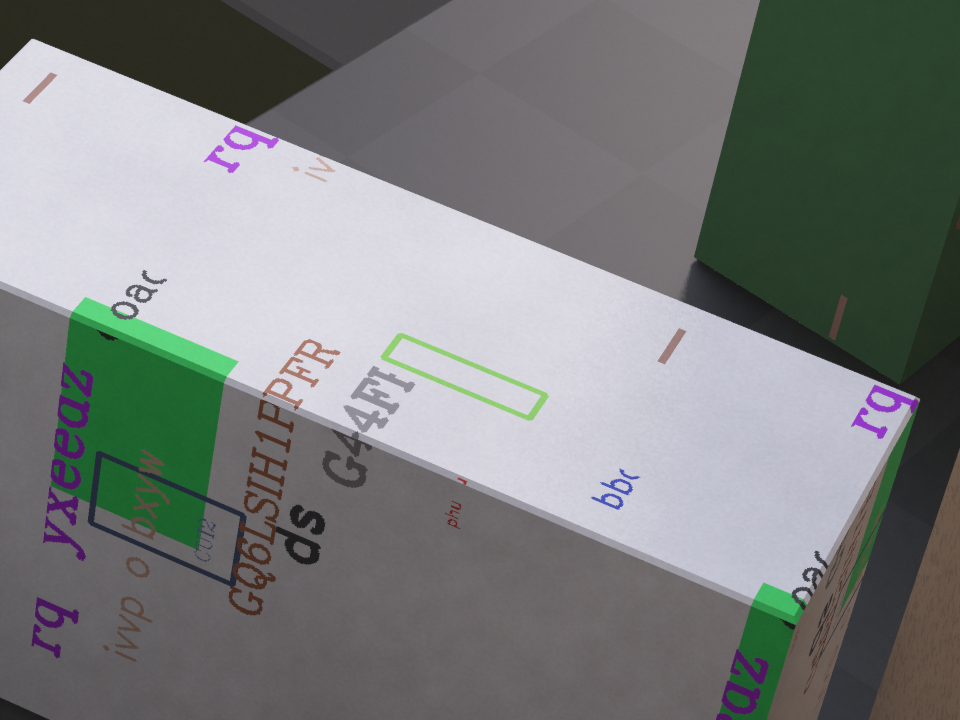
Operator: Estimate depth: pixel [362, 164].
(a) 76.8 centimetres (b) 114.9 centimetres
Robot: a
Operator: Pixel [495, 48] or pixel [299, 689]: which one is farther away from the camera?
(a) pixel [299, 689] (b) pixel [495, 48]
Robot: b
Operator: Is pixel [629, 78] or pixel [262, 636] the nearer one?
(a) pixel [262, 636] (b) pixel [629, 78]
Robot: a
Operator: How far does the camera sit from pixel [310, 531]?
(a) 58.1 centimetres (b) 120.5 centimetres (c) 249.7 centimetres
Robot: a
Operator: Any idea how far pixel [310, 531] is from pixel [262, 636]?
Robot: 2.8 centimetres
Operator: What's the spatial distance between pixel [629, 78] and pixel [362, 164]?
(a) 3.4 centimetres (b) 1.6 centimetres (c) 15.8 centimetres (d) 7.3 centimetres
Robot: d
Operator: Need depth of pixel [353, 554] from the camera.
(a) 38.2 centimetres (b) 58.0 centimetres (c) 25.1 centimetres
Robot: b
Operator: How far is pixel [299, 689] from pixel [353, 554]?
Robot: 3.5 centimetres
